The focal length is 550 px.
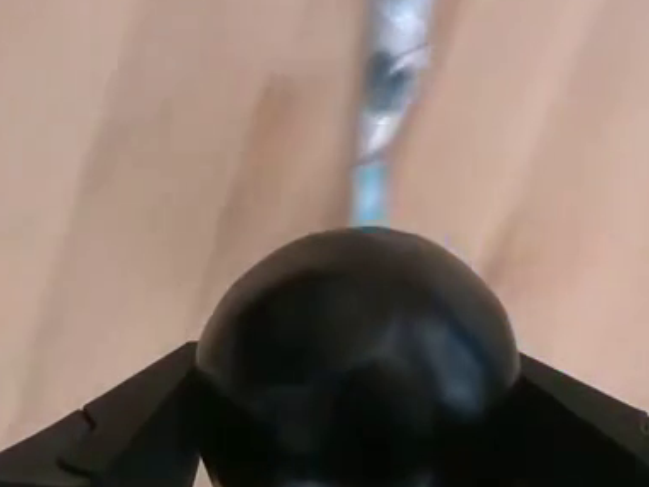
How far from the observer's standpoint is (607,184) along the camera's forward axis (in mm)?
194

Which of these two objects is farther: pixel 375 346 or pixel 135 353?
pixel 135 353

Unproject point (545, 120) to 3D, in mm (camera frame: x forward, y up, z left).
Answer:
(189, 41, -73)

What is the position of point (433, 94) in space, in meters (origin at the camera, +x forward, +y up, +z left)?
(0.184, 0.048, -0.035)

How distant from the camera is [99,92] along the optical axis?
0.172m

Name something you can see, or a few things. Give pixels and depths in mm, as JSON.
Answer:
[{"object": "pale blue handle", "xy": [385, 79], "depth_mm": 180}]

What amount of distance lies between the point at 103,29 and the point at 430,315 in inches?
5.68

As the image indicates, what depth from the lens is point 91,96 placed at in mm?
172

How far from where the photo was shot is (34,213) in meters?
0.175

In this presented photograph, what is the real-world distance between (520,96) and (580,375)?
102 mm

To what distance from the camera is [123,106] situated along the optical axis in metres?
0.173

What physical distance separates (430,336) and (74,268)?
0.458 feet

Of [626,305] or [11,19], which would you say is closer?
[11,19]

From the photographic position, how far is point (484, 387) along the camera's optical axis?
0.080 m

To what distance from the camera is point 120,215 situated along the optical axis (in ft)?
0.583

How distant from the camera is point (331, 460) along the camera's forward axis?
7.7 cm

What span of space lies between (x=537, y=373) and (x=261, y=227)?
111mm

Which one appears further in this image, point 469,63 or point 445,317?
point 469,63
